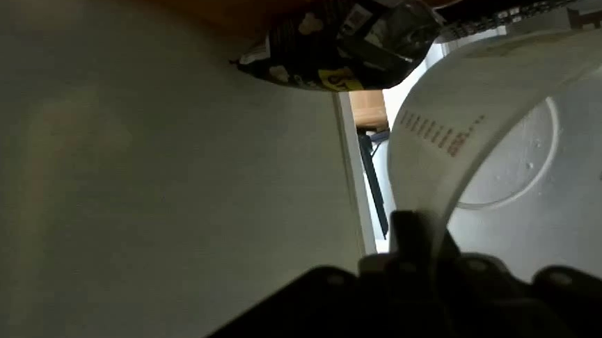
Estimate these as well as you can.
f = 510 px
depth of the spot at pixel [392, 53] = 407 mm.
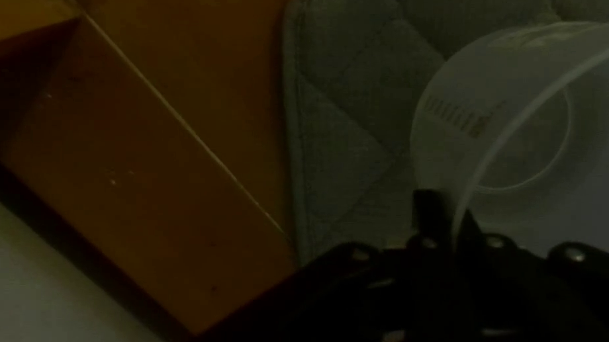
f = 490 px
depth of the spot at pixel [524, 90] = 136 mm.
